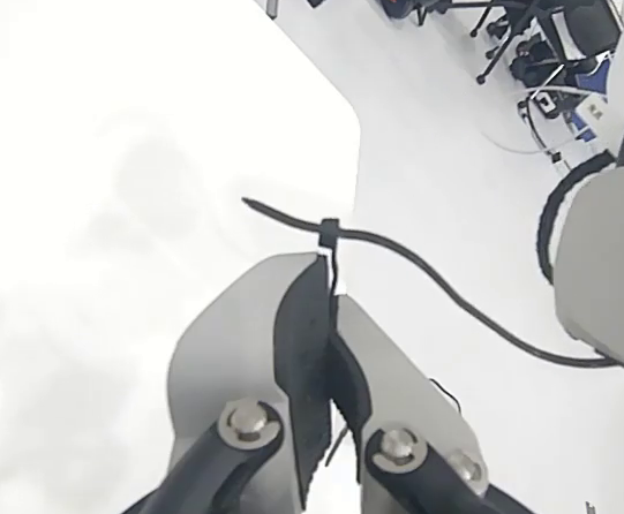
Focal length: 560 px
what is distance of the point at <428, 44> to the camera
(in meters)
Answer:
About 3.132 m from the camera.
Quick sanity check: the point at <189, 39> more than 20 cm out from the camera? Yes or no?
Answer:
yes
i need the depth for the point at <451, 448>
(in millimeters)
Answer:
Depth: 86 mm.
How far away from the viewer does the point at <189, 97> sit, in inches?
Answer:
It's 17.7 in away.
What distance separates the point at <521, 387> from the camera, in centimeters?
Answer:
Depth: 244.9 cm.
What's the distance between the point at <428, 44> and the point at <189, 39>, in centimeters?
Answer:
Just about 293.4 cm.
